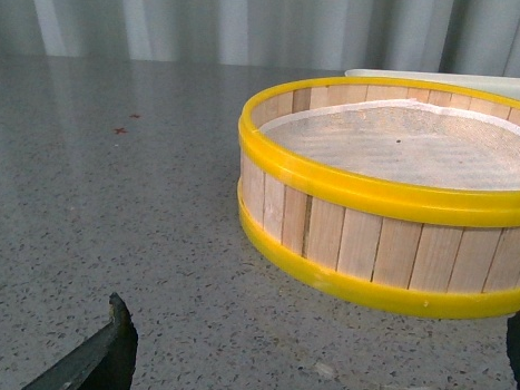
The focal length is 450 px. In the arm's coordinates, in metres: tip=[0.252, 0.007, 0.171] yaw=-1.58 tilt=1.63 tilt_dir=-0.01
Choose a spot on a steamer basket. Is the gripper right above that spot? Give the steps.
Steamer basket: pixel (393, 246)
Going straight down, the gripper lands: below the image
Error right in the image ~ 0.044 m
Error up in the image ~ 0.097 m
Image right, in the arm's axes = (cos(yaw), sin(yaw)) = (cos(-1.58), sin(-1.58)) = (-0.009, -1.000)
Image up, in the arm's axes = (-sin(yaw), cos(yaw)) = (1.000, -0.009)
Move = error right * image right + error up * image up = 0.044 * (-0.009, -1.000) + 0.097 * (1.000, -0.009) = (0.097, -0.045) m
New position = tip + move = (0.252, 0.007) + (0.097, -0.045) = (0.349, -0.038) m
Length of the move = sqrt(0.097**2 + (-0.045)**2) = 0.107 m
Lined up (within 0.02 m)? 0.107 >= 0.02, so no
